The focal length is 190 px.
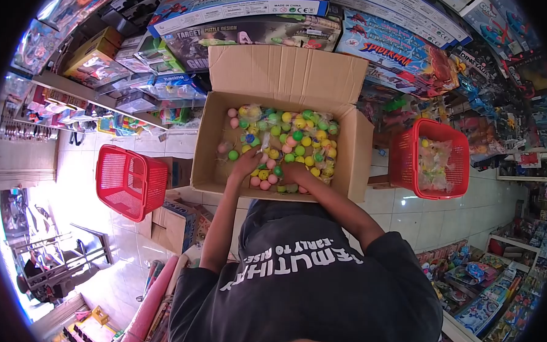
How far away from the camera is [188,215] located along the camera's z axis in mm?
1100

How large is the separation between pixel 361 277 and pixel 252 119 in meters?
0.588

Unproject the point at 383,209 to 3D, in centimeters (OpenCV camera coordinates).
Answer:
(90.2, 31.7, 134.0)

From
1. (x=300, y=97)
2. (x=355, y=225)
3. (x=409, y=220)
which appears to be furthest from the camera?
(x=409, y=220)

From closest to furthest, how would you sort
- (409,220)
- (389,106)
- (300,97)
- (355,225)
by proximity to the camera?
1. (355,225)
2. (300,97)
3. (389,106)
4. (409,220)

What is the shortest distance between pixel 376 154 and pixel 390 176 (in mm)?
735

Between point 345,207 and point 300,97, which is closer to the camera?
point 345,207

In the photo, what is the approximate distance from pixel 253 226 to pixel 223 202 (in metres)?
0.100

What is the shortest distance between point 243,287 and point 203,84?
2.462ft

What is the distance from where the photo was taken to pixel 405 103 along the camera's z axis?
2.298 ft

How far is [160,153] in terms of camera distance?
4.675ft

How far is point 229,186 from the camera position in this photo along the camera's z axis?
0.485 meters

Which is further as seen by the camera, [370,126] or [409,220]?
[409,220]

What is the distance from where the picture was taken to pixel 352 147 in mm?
530

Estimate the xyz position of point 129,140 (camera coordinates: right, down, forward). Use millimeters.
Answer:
(-1401, -298, 1412)

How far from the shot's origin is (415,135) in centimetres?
50.0

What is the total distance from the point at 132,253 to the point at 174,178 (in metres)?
1.499

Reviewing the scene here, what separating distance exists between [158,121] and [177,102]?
34.3 cm

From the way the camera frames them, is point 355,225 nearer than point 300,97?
Yes

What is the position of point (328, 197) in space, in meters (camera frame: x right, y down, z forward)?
(0.141, 0.069, 0.464)

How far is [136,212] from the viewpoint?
68.2 cm

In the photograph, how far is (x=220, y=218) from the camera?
1.427 ft

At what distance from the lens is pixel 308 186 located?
0.516m
